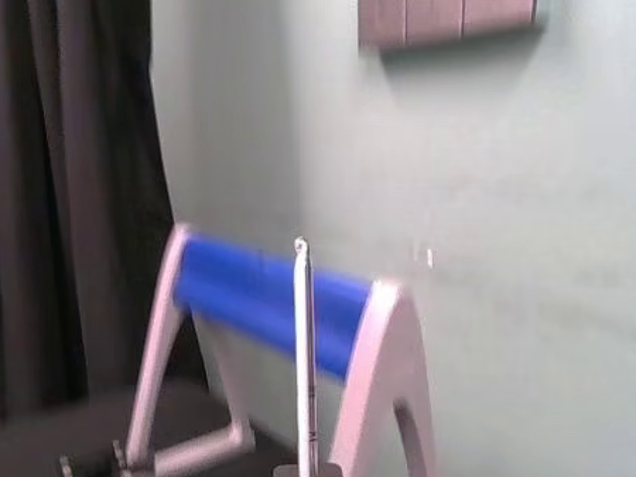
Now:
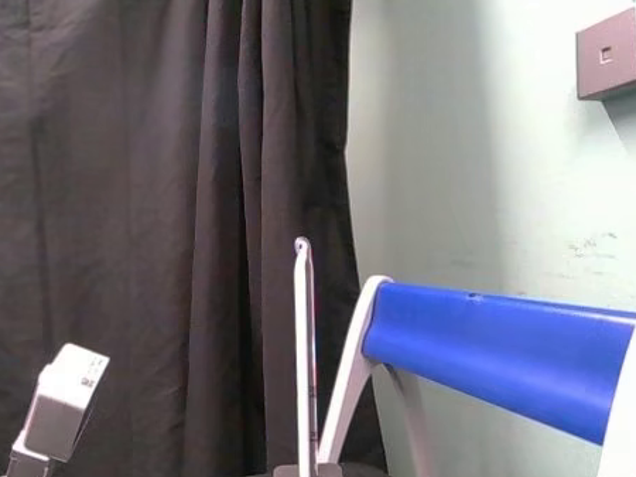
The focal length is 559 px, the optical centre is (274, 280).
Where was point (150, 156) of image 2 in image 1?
out of view
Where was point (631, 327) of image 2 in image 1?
[367, 298]
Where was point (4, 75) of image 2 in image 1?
out of view
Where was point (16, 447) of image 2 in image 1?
out of view
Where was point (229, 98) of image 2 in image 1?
[19, 11]
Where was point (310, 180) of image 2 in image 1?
[116, 108]
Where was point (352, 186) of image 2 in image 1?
[160, 103]
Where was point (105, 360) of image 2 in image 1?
out of view
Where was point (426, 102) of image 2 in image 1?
[229, 27]
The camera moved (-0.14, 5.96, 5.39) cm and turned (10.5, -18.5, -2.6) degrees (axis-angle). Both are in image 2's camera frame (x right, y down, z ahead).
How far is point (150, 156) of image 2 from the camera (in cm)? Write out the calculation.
Same point in image 1: out of view, so can't triangulate
Estimated depth ≈ 116.5 cm
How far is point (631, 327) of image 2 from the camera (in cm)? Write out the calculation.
Same point in image 1: (367, 298)
Lens distortion: small
Corrected for the turn = (367, 298) rotated by (-10.5, 18.5, 2.6) degrees = (573, 421)
Disparity in y = 421 − 327 = 94 px
Pixels from centre = 421 − 280 = 141 px
Depth = (focal length × move down − pixels from centre × move ahead) / disparity = (559 × 5.96 − 141 × 5.39) / 94 = (3331.64 − 759.99) / 94 = 2571.65 / 94 = 27.4 cm
